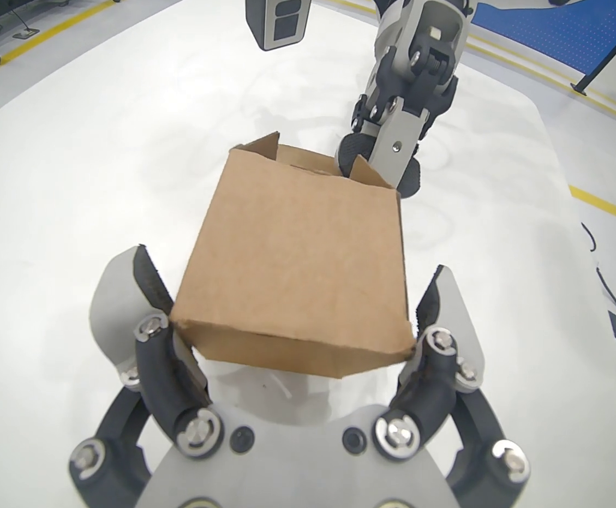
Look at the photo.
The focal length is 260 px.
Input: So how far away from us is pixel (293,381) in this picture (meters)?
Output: Depth: 0.15 m.
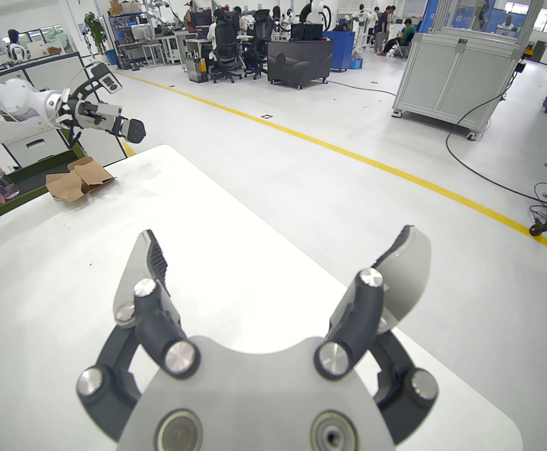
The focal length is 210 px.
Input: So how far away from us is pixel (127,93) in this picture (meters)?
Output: Depth: 2.24 m.
